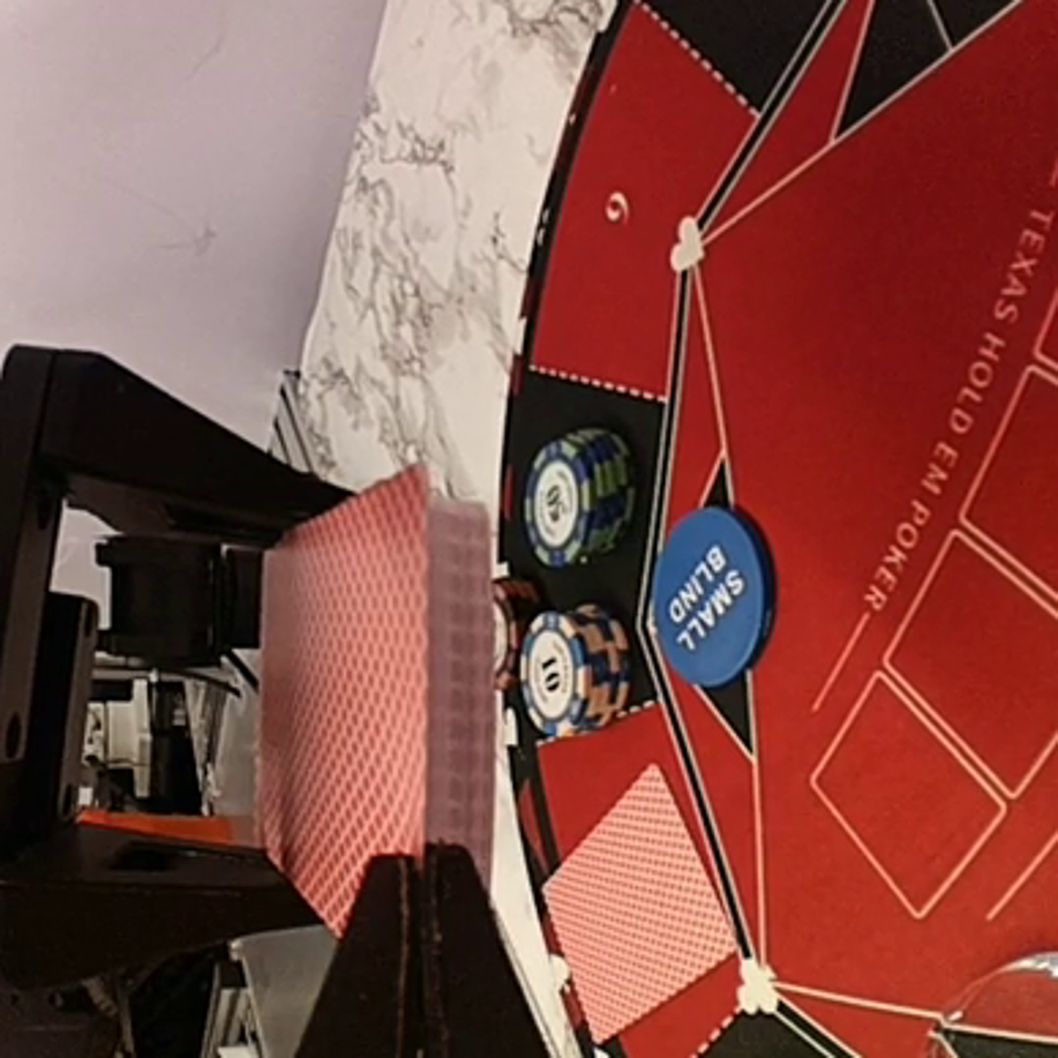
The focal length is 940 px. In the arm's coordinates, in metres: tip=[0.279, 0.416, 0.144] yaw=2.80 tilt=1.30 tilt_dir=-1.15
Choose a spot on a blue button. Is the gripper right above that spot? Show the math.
Blue button: at (713, 571)
Spot straight below the gripper: (1054, 760)
Gap right in the picture ~ -0.096 m
Gap up in the picture ~ 0.053 m
Picture right, in the arm's axes = (cos(yaw), sin(yaw)) = (cos(2.80), sin(2.80)) = (-0.942, 0.335)
Picture up, in the arm's axes = (-sin(yaw), cos(yaw)) = (-0.335, -0.942)
Move = gap right * picture right + gap up * picture up = -0.096 * (-0.942, 0.335) + 0.053 * (-0.335, -0.942) = (0.073, -0.082) m
Goal = tip + move = (0.279, 0.416) + (0.073, -0.082) = (0.352, 0.334) m
Length of the move = sqrt(0.073**2 + (-0.082)**2) = 0.110 m
Lined up (within 0.02 m)? 0.110 >= 0.02, so no
